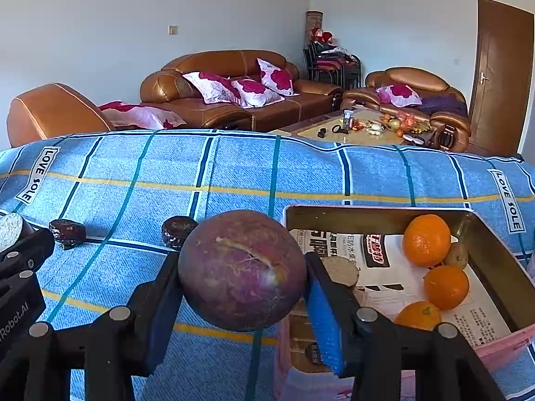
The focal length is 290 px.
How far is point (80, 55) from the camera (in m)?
1.853
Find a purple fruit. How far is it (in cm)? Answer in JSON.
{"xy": [241, 266], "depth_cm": 8.6}
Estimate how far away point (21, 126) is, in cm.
101.8
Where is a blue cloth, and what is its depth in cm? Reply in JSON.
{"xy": [120, 184], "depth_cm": 31.0}
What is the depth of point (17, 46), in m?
1.439
